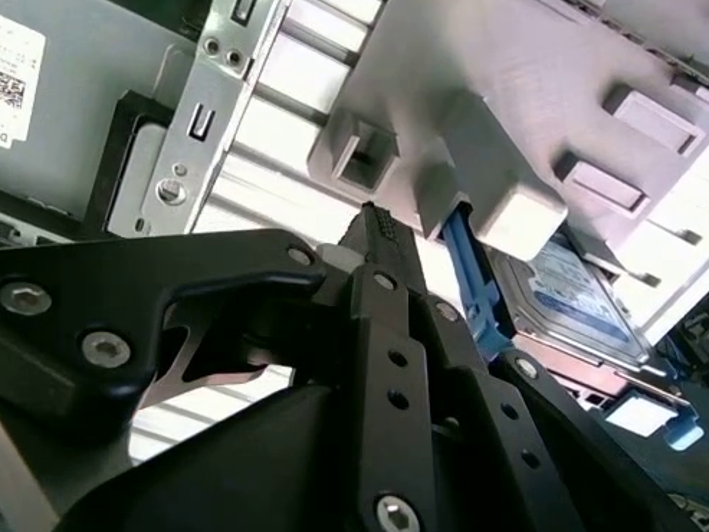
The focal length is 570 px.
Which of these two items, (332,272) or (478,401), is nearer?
(478,401)

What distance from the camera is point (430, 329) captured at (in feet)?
0.40

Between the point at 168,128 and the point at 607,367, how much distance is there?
0.21 meters

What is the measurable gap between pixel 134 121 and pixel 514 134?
9.48 inches

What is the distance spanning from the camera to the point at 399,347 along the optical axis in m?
0.10

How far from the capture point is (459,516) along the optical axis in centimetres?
8.0

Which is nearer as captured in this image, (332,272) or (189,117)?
(332,272)

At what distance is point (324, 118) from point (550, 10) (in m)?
0.14

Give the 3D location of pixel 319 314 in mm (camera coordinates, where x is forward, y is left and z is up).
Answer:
(115, 7, -10)

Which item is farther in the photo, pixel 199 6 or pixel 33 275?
pixel 199 6

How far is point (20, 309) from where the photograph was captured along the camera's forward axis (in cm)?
7.4

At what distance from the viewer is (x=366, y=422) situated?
7.8 cm

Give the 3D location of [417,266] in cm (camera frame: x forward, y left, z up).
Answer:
(14.4, -1.6, 0.0)

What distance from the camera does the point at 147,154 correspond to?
181 mm

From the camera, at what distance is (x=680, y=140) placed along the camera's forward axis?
34.4cm

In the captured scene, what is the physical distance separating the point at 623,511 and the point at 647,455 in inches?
74.49

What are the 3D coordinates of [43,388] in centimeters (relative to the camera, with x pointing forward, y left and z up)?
(6.9, 3.9, -1.5)

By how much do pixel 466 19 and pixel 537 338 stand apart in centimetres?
18.1

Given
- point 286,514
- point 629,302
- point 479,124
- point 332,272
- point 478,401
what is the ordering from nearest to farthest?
point 286,514 < point 478,401 < point 332,272 < point 479,124 < point 629,302

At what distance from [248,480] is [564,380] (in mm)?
217

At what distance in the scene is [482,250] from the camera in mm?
298

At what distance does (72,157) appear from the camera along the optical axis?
0.19 meters

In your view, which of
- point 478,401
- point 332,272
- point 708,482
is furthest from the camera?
point 708,482
